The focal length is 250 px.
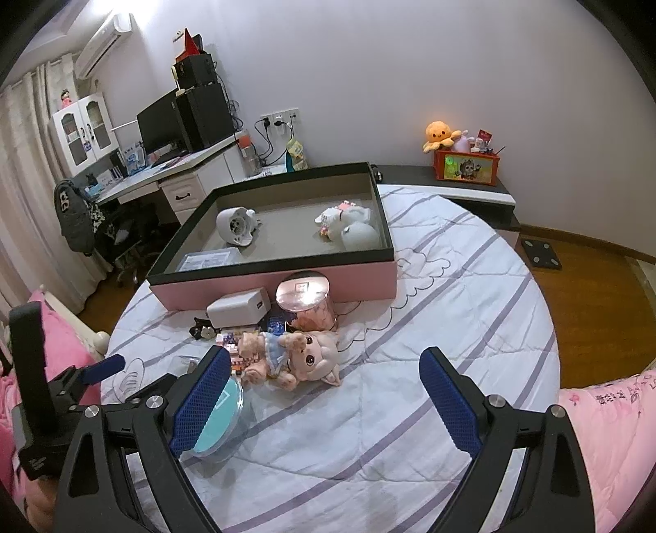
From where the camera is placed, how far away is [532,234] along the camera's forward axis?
1216 millimetres

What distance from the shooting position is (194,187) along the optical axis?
106.4 centimetres

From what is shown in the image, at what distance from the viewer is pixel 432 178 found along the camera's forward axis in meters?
1.083

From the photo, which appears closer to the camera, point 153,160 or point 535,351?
point 535,351

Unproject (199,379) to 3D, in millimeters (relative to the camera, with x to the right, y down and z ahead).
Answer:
(-46, 37, 81)

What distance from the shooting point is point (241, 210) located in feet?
1.100

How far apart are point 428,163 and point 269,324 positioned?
134.6cm

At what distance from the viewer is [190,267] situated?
0.278 meters

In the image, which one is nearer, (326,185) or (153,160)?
(326,185)

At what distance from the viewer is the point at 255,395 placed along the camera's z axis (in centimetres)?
18.7

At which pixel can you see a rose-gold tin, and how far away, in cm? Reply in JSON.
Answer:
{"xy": [306, 301], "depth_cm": 19.4}

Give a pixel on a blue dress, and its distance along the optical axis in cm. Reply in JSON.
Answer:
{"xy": [274, 352], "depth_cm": 17.0}

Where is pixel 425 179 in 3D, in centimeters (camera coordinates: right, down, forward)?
(49.3, -48.8, 107.8)

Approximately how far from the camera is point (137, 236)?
4.853ft

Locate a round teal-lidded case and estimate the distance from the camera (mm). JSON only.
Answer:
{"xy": [217, 418], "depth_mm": 146}

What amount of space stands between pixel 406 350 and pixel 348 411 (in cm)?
6.8

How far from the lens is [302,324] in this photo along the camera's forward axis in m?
0.202

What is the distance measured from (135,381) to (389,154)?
1425mm

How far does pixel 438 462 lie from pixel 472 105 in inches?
56.55
